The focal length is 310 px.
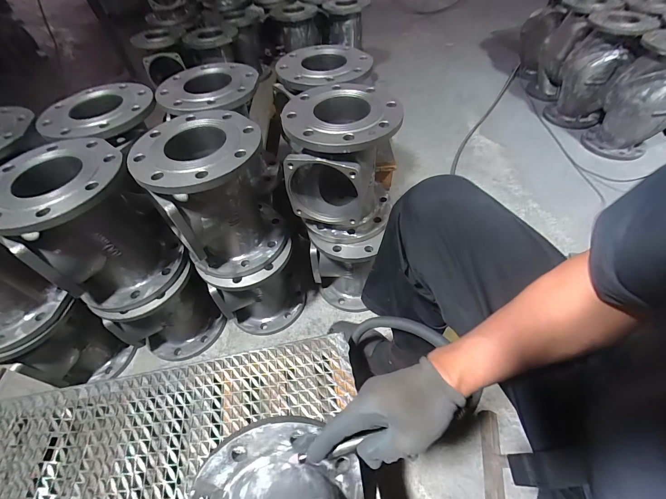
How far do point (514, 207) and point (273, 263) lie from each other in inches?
34.53

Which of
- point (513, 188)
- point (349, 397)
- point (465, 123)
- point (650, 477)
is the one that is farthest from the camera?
point (465, 123)

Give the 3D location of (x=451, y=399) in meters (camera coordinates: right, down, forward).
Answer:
(0.124, 0.156, 0.324)

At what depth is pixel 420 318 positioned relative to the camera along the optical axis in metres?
0.540

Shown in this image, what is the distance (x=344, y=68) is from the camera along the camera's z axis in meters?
0.673

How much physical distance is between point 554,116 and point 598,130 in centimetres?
18.3

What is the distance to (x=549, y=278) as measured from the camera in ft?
1.134

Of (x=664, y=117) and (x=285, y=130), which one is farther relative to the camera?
(x=664, y=117)

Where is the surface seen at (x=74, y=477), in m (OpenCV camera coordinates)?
(-0.411, 0.362, 0.496)

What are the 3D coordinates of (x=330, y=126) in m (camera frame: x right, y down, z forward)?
(-0.005, -0.209, 0.529)

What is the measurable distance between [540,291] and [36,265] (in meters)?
0.702

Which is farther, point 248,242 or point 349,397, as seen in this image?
point 248,242

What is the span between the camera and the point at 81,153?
525 millimetres

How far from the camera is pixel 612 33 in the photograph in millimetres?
1132

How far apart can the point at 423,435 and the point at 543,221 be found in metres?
0.988

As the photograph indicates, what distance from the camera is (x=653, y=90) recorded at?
1009 mm

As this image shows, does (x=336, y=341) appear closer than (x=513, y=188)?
Yes

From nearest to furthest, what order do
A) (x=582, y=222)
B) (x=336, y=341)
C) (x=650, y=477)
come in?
(x=650, y=477)
(x=336, y=341)
(x=582, y=222)

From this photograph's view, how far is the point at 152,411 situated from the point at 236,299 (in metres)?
0.270

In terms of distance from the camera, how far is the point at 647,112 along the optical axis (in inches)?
41.00

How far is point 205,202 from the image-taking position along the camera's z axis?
53.1cm

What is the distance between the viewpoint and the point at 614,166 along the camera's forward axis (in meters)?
1.184

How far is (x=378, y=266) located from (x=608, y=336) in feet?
1.202
